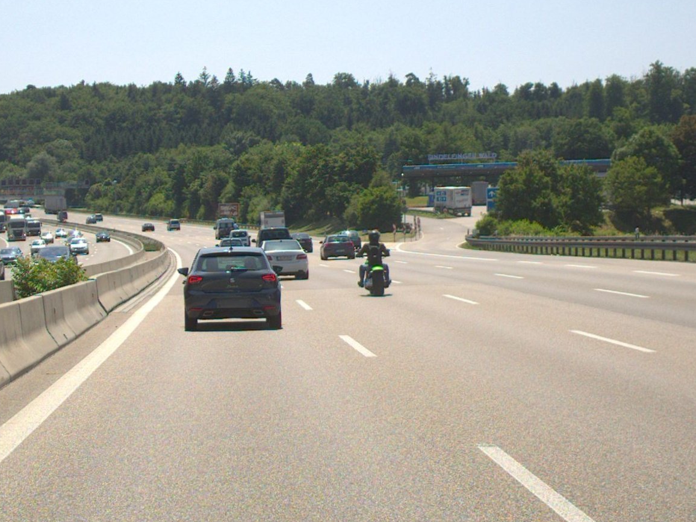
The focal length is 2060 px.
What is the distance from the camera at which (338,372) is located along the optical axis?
2623 centimetres

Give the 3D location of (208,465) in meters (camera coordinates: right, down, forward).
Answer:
(-1.03, 1.50, 15.17)

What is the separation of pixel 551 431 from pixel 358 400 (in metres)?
3.95

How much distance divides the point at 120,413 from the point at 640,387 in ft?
20.2

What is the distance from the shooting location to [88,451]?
16.3 m

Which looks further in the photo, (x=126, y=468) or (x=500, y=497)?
(x=126, y=468)

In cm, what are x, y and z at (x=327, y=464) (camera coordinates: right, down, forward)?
(-15, 148, 1515)

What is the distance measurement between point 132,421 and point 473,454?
4608mm

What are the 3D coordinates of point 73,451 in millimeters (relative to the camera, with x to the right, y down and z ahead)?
(-2167, 1496, 16247)

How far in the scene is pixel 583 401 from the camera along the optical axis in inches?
828

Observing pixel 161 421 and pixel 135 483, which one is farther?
pixel 161 421

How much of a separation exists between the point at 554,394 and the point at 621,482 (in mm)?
8109

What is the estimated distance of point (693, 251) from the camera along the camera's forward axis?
257 ft

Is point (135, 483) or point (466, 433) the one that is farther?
point (466, 433)

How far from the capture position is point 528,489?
13.6 meters

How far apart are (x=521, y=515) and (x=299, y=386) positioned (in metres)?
11.4

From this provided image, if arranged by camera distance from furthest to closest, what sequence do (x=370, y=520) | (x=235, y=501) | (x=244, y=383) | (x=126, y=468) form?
1. (x=244, y=383)
2. (x=126, y=468)
3. (x=235, y=501)
4. (x=370, y=520)

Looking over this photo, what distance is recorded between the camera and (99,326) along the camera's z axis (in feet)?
120

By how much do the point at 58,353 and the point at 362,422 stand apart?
9763 mm

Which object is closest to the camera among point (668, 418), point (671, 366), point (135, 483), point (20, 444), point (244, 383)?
point (135, 483)

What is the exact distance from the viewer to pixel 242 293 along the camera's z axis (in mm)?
34077

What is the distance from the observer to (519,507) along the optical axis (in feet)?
41.8

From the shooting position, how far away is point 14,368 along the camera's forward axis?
2273 centimetres
